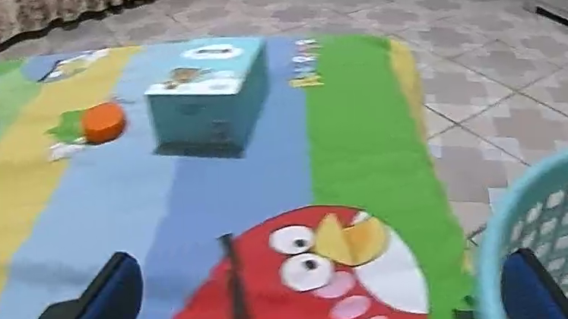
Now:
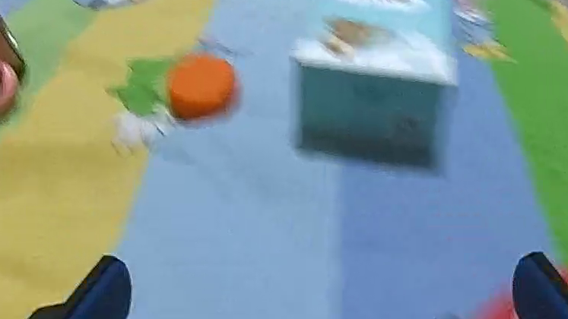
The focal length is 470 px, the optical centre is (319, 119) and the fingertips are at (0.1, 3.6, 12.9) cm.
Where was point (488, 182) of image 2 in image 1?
[274, 159]
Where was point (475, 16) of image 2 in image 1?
[307, 58]
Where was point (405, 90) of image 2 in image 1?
[209, 103]
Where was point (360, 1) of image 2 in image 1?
[197, 56]
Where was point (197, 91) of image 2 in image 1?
[101, 126]
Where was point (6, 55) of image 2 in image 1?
out of view
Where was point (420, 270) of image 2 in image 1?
[213, 210]
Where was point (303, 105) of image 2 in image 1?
[155, 124]
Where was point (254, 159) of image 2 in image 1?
[128, 159]
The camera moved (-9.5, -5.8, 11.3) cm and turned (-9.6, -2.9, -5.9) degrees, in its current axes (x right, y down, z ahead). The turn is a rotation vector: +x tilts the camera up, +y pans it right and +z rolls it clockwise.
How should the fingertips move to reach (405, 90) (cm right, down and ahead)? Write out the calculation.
In image 1: (209, 103)
Lens distortion: small
With the camera's turn undone = (209, 103) rotated by (9.6, 2.9, 5.9) degrees = (238, 13)
Disparity in x = 238 − 405 = -167 px
Pixels from centre = 238 − 319 = -81 px
Depth = (focal length × move right − pixels from centre × move ahead) ÷ disparity = (470 × (-9.5) − (-81) × 11.3) ÷ (-167) = (-4465 − (-915.3)) ÷ (-167) = -3549.7 ÷ (-167) = 21.3 cm
Right of the camera = (x − centre x) × depth ÷ focal length = (405 − 319) × 21.3 ÷ 470 = 3.9 cm
Down from the camera = (y − centre y) × depth ÷ focal length = (90 − 119) × 21.3 ÷ 470 = -1.3 cm
From the fingertips = (right, down, depth) − fingertips = (3.9, -1.3, 21.3) − (0.1, 3.6, 12.9) = (3.8, -4.9, 8.4) cm
Would closing now pinch that exact spot? no
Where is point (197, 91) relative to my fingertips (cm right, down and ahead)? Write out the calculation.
In image 1: (101, 126)
Lens distortion: too large to triangulate
Depth ≈ 24.3 cm
Right of the camera ≈ -6.5 cm
Down from the camera ≈ -1.5 cm
From the fingertips = (right, down, depth) − fingertips = (-6.5, -1.5, 24.3) − (0.1, 3.6, 12.9) = (-6.6, -5.1, 11.4) cm
Would closing now pinch that exact spot? no
